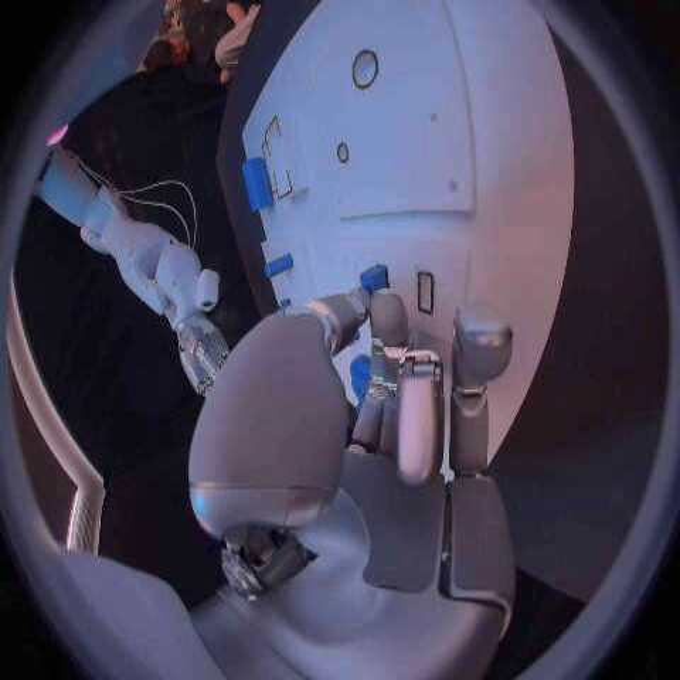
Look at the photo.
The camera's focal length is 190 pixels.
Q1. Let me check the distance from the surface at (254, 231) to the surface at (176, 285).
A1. roughly 0.195 m

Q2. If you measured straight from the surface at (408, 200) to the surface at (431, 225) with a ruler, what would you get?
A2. roughly 0.018 m

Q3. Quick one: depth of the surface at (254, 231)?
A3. roughly 0.367 m

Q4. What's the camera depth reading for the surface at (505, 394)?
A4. roughly 0.101 m

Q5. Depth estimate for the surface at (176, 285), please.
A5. roughly 0.229 m

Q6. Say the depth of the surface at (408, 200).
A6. roughly 0.098 m

